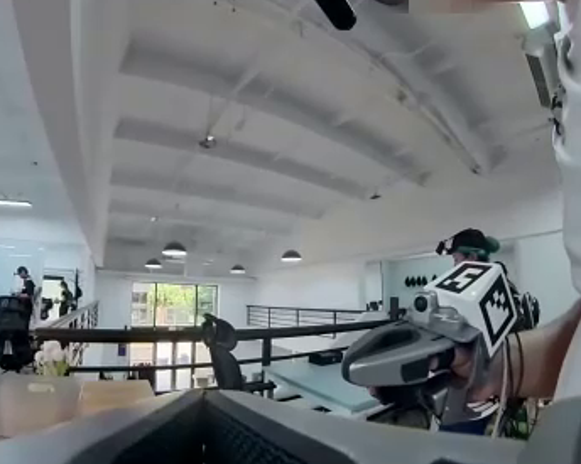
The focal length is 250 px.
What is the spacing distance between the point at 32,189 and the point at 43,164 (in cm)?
99.5

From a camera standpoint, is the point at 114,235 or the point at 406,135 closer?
the point at 406,135

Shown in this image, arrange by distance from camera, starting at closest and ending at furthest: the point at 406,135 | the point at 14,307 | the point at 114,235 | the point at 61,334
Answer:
1. the point at 61,334
2. the point at 14,307
3. the point at 406,135
4. the point at 114,235

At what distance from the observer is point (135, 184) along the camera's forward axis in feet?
14.092

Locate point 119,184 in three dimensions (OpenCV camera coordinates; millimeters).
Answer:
(-3149, -1020, 4101)

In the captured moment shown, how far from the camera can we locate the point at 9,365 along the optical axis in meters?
1.298

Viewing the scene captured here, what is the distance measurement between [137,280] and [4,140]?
3845mm

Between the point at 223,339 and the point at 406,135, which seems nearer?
the point at 223,339

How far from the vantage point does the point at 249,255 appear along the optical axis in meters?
6.428

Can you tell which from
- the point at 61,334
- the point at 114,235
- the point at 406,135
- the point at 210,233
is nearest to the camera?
the point at 61,334

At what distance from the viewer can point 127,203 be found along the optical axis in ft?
15.901

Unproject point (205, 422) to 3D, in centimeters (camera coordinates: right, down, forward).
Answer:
(-3.1, 8.2, 8.7)

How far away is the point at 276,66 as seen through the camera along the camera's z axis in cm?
269.9

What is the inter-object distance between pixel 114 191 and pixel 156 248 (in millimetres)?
1606

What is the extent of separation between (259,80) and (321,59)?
0.720 meters

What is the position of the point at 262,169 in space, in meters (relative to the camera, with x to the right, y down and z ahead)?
(-0.456, -1.108, 4.562)

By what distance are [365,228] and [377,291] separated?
162.0 centimetres

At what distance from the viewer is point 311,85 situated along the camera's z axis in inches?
119.80

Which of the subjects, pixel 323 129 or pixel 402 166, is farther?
pixel 402 166

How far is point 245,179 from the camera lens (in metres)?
5.169

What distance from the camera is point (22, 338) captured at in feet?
4.903

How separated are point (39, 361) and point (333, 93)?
374.8 centimetres

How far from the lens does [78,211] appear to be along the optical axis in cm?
209.7
